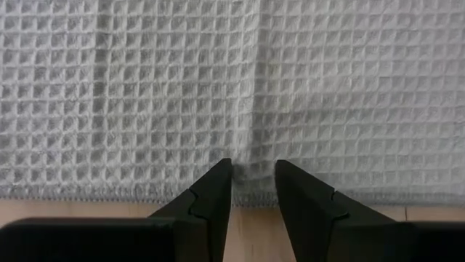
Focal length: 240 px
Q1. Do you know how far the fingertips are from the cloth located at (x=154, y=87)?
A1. About 62 mm

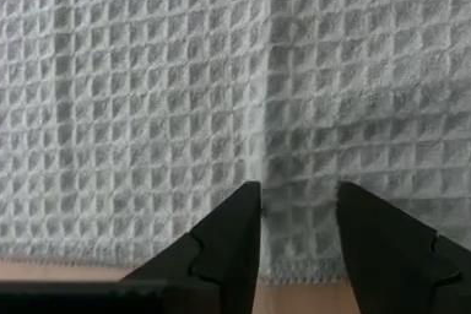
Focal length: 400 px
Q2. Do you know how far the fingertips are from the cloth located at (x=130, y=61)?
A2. About 69 mm

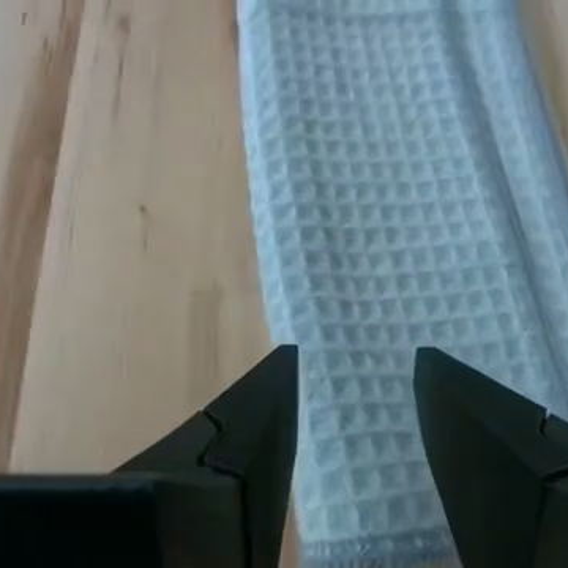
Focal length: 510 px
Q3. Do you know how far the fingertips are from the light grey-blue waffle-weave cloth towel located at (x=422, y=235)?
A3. About 65 mm

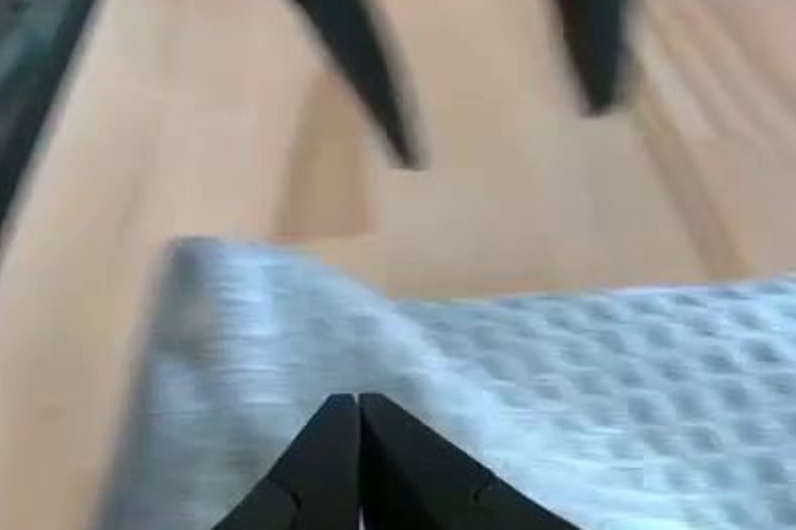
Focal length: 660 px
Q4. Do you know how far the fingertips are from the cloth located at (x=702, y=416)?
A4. About 75 mm

